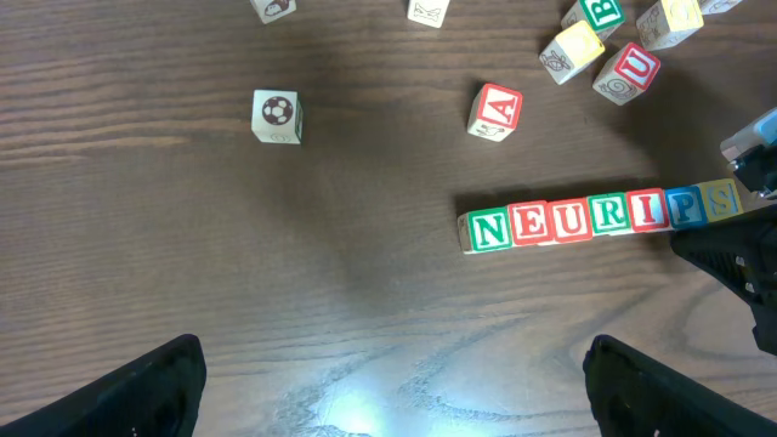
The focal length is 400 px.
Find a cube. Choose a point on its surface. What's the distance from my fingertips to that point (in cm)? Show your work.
Where the fingertips would meet: at (388, 358), depth ~ 9.5 cm
Cube: at (576, 47), depth ~ 29.5 cm
Ahead = object depth - fingertip depth = 29.5 - 9.5 = 20.0 cm
Right of the fingertips ~ 13.9 cm
Down from the fingertips ~ -16.2 cm
Straight-line distance = sqrt(ahead**2 + right**2 + down**2) = sqrt(20.0**2 + 13.9**2 + (-16.2)**2) = 29.3 cm
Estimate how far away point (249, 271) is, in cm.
29.0
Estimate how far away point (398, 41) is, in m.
0.32
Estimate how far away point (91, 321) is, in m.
0.28
